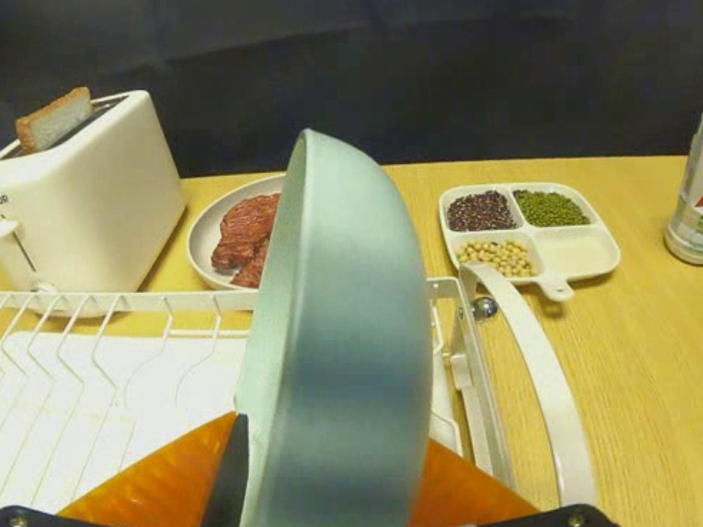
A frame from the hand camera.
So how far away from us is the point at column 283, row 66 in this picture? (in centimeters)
The depth is 57.6 centimeters.
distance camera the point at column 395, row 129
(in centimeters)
The camera is 64.0 centimeters from the point at column 395, row 129.
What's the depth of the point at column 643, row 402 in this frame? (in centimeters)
The depth is 25.0 centimeters.
